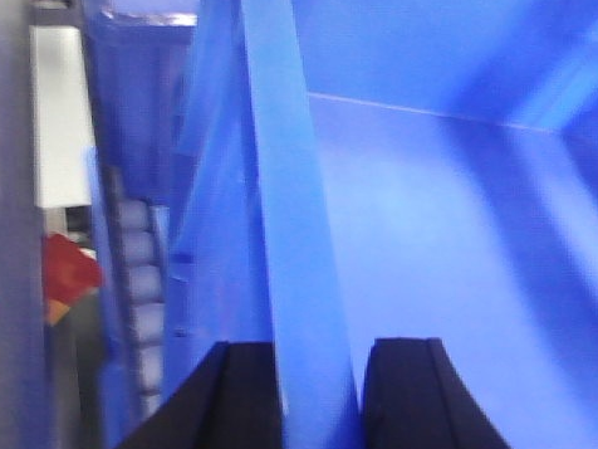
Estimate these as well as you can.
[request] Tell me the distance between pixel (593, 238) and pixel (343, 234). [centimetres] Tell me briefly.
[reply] distance from pixel (593, 238) to pixel (343, 234) is roughly 16.7 centimetres
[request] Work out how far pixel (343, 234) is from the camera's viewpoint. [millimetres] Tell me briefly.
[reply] The distance between the lens and pixel (343, 234) is 324 millimetres.
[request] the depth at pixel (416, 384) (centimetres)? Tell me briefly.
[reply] The depth of pixel (416, 384) is 9.5 centimetres.
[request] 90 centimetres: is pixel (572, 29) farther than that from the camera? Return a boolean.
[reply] False
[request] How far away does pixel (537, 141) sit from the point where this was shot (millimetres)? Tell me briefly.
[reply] From the lens, pixel (537, 141) is about 451 millimetres away.
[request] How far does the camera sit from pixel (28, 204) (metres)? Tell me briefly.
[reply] In camera coordinates, pixel (28, 204) has a depth of 0.454 metres.
